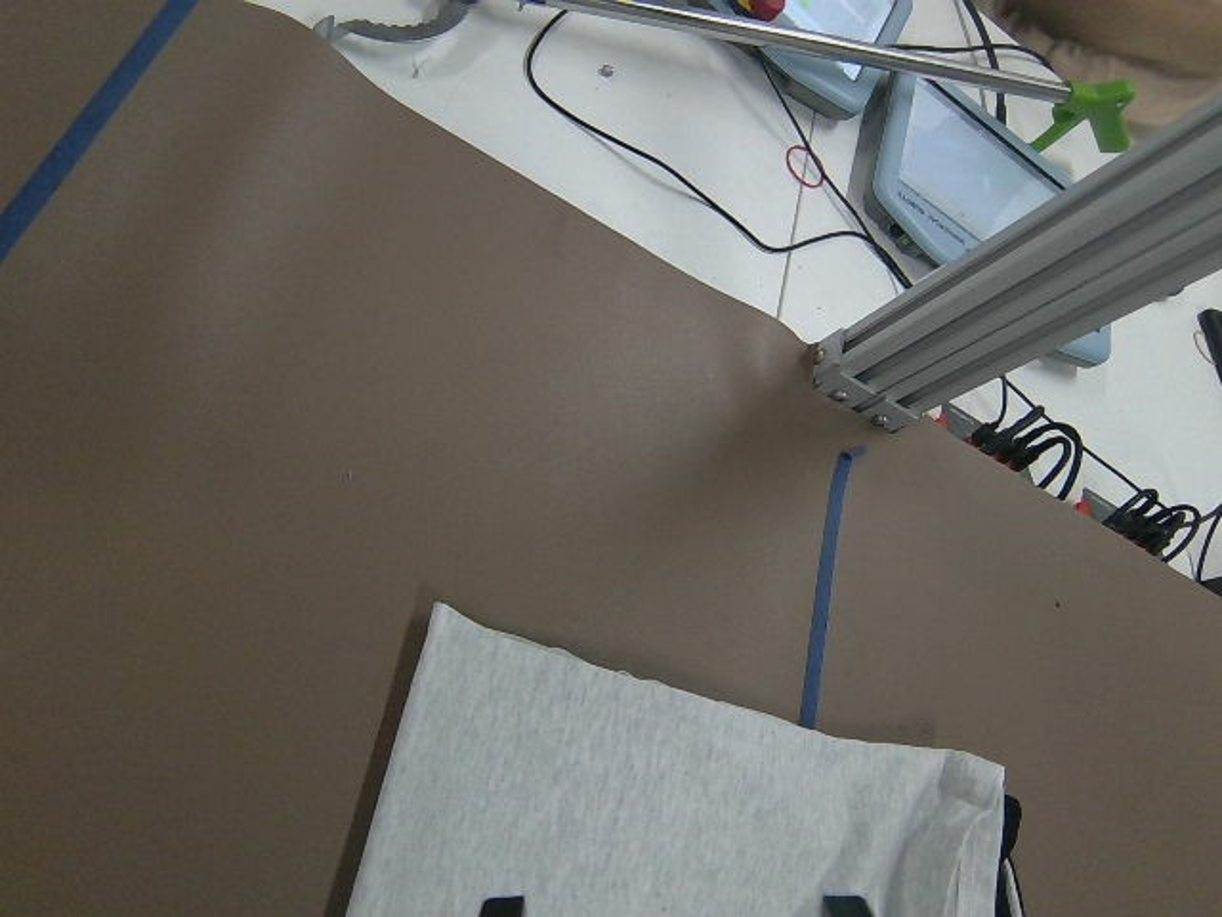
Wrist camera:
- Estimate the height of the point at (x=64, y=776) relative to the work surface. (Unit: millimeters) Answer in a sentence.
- Relative to the work surface, the height of the point at (x=64, y=776) is 0 millimetres.
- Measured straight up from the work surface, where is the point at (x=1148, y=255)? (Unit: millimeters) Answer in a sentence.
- Measured up from the work surface, the point at (x=1148, y=255) is at 183 millimetres.
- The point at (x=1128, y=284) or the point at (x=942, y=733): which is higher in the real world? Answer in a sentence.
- Of the point at (x=1128, y=284) and the point at (x=942, y=733), the point at (x=1128, y=284) is higher.
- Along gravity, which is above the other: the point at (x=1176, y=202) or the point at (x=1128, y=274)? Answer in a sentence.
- Of the point at (x=1176, y=202) and the point at (x=1128, y=274), the point at (x=1176, y=202) is higher.
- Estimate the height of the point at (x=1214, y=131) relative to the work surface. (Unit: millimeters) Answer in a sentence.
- The point at (x=1214, y=131) is 229 millimetres above the work surface.
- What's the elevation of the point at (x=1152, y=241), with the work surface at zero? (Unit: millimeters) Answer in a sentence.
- The point at (x=1152, y=241) is 188 millimetres above the work surface.
